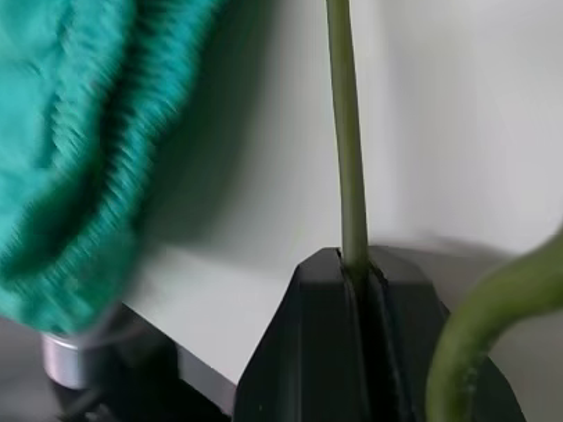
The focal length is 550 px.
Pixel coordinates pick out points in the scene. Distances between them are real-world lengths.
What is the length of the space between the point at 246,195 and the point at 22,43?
0.203ft

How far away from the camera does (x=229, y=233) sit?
12.7cm

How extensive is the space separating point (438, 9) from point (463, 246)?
39 mm

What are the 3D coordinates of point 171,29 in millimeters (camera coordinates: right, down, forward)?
(-21, -34, 103)

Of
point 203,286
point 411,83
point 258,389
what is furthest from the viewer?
point 203,286

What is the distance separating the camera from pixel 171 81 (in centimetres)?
10.4

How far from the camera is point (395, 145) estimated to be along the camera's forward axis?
0.095 m

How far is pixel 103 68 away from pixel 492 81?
0.068 m

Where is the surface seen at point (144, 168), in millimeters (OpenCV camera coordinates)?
(-27, -8, 110)

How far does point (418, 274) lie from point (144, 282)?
0.090 meters

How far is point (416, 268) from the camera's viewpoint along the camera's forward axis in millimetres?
88

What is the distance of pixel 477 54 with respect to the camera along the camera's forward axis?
0.279 ft

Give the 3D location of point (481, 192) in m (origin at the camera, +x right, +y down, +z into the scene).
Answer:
(0.032, -0.003, 0.086)

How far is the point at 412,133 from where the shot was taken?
0.305 ft

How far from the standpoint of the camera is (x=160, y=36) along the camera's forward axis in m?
0.103

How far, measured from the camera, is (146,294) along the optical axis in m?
0.151

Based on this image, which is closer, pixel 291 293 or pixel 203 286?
pixel 291 293

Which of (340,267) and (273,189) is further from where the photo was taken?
(273,189)

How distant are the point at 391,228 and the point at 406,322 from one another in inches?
1.28

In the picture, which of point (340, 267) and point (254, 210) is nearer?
point (340, 267)

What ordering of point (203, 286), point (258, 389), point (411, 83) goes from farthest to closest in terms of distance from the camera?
point (203, 286) → point (411, 83) → point (258, 389)

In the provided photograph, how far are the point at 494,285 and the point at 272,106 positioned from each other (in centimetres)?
6.9

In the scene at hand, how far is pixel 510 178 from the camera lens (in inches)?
3.28
